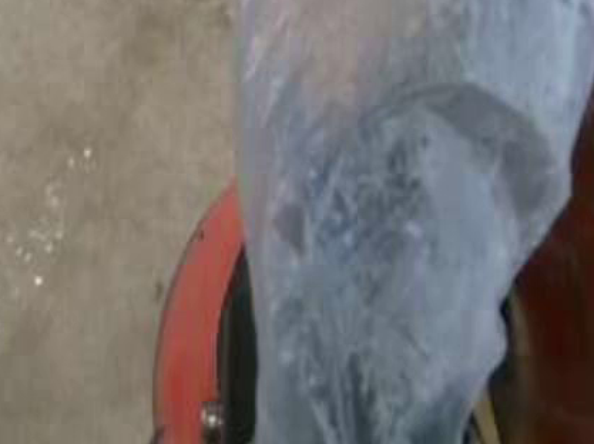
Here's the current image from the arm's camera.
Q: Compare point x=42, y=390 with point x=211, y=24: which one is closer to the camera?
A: point x=42, y=390
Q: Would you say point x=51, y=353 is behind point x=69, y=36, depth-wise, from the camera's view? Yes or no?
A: No
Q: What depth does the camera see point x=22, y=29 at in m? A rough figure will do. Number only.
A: 0.66
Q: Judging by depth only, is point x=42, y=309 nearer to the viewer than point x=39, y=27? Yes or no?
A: Yes
